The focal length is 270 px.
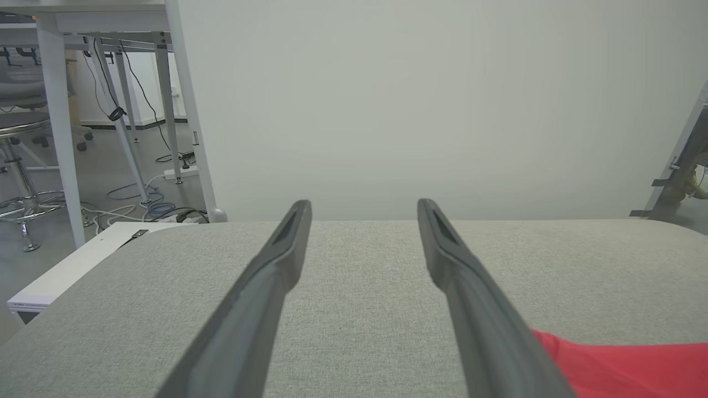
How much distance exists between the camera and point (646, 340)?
0.255m

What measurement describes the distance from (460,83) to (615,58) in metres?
0.335

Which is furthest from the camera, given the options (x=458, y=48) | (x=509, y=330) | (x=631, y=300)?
(x=458, y=48)

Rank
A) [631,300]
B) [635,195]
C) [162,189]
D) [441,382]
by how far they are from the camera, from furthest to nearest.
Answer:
[162,189]
[635,195]
[631,300]
[441,382]

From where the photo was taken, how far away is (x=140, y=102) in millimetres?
2413

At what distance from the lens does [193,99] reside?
2.020 ft

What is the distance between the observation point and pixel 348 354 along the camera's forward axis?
247 mm

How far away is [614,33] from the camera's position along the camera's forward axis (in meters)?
0.526

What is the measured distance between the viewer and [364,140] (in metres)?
0.643

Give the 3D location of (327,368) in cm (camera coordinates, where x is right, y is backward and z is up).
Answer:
(-2.2, -23.4, -15.8)

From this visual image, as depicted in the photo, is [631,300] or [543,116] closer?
[631,300]

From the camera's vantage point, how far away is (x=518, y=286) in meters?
0.324

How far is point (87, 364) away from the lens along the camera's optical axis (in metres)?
0.233

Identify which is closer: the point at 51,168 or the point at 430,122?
the point at 430,122

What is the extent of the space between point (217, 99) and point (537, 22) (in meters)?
0.700

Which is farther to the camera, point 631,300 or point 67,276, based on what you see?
point 67,276

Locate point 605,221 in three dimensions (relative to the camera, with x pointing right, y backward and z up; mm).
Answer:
(515, -530, -65)

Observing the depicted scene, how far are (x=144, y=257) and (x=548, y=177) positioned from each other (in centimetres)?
85.3

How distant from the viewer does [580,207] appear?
0.698 metres

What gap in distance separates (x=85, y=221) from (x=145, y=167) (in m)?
0.677

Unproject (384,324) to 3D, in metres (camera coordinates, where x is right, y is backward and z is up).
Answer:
(0.032, -0.274, -0.138)

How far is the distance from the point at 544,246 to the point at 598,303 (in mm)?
118

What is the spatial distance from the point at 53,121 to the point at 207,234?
30.64 inches
